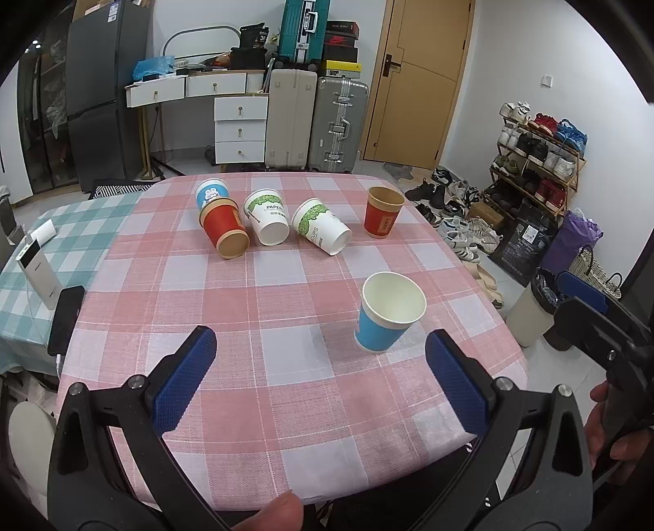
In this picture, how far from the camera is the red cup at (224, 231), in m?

Looks like 0.360 meters.

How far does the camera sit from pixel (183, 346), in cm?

8.8 centimeters.

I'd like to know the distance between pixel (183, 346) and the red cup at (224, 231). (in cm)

About 29.6 centimeters, straight-line.

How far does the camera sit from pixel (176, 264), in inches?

Roughly 14.2 inches from the viewpoint.

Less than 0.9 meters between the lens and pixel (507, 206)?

nope

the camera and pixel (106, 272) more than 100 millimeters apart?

yep

